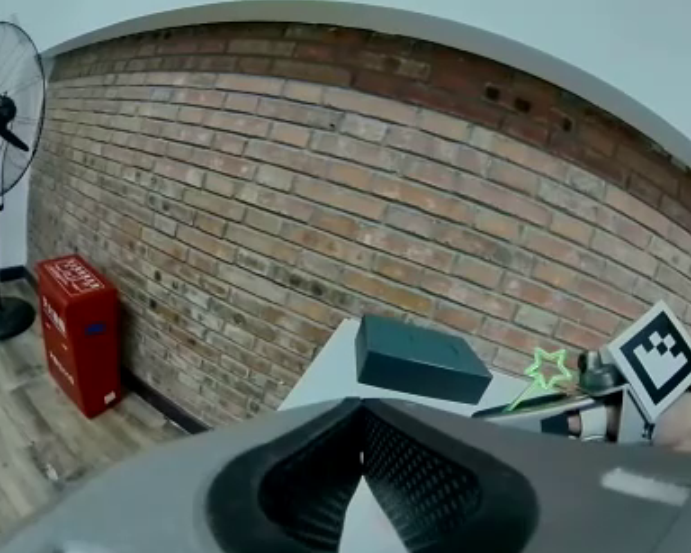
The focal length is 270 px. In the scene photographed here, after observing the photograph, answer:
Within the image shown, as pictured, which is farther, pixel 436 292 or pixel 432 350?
pixel 436 292

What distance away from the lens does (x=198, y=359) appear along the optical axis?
2.793 ft

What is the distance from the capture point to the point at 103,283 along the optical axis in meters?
0.777

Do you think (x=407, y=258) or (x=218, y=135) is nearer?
(x=407, y=258)

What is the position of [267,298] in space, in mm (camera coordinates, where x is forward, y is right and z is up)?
(732, -215, -60)

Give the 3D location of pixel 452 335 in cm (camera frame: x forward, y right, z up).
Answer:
(57.2, 23.8, -13.3)

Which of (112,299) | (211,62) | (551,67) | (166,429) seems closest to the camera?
(551,67)

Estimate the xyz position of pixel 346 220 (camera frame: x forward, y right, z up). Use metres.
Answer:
(0.640, 0.002, 0.134)

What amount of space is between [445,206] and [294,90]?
1.580ft

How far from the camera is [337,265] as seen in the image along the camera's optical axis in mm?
665

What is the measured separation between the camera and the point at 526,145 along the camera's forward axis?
50.7 cm

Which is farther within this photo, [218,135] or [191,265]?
[191,265]

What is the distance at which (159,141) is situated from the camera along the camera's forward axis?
740 millimetres

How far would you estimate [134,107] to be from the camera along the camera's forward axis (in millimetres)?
749

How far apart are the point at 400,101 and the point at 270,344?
72.4cm

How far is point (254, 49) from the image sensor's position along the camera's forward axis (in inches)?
24.08

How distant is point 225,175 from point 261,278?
1.004ft

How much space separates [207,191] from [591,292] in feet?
3.463

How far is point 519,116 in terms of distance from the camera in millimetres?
498

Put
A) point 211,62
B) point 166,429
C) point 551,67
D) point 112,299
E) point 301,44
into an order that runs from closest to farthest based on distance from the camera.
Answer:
1. point 551,67
2. point 301,44
3. point 211,62
4. point 112,299
5. point 166,429

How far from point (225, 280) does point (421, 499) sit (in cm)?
78.6

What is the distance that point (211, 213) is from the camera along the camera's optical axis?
2.396ft

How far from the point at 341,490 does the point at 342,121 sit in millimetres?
685
